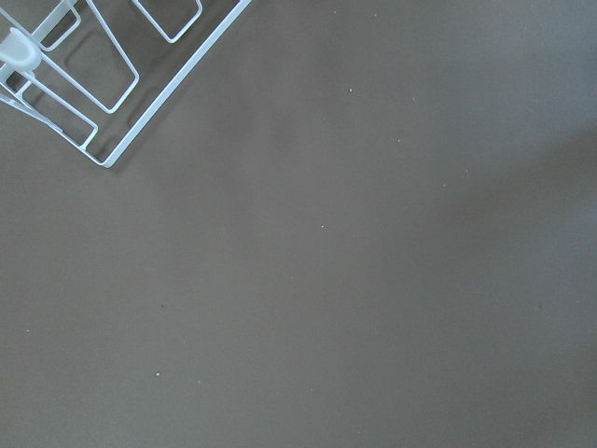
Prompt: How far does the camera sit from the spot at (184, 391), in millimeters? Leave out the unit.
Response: 388

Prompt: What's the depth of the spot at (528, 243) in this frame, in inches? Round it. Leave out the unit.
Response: 16

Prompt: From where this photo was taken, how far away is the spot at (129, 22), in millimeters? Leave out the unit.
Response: 402

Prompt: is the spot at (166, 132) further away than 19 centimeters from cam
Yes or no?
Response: yes

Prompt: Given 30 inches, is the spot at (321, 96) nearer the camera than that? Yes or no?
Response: yes

